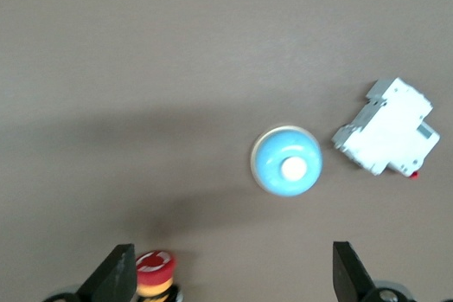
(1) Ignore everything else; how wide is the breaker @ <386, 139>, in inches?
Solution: Somewhere near 2.7 in.
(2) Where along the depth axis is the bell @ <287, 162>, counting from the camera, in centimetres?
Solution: Maybe 27.4 cm.
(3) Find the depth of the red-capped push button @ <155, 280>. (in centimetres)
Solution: The depth is 28.3 cm.
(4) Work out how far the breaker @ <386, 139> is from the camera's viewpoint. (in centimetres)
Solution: Maybe 28.6 cm.
